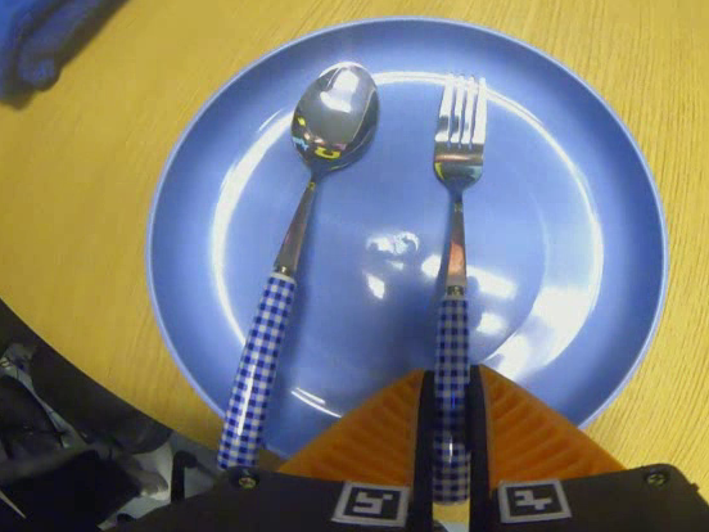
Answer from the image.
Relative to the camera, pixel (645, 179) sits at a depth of 0.137 meters.
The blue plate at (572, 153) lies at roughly 0.161 meters from the camera.
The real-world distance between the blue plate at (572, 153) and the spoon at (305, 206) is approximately 0.119 meters.
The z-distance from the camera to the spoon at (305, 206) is 0.170 meters.
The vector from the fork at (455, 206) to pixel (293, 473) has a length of 0.131 meters.
